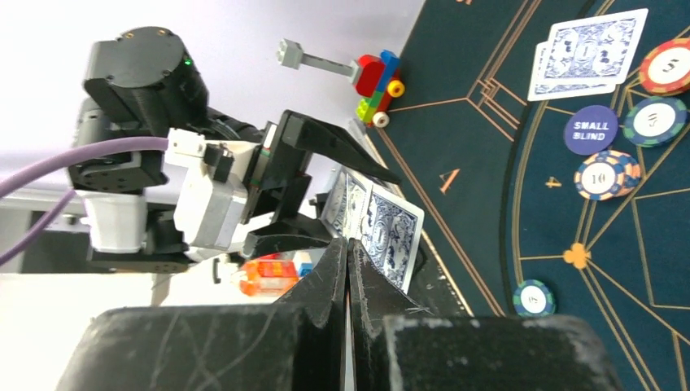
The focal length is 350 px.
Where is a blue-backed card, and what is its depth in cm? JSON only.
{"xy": [592, 42], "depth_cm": 33.9}
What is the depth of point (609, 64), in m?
0.323
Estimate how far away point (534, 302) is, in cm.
35.8
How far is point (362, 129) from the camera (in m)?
0.754
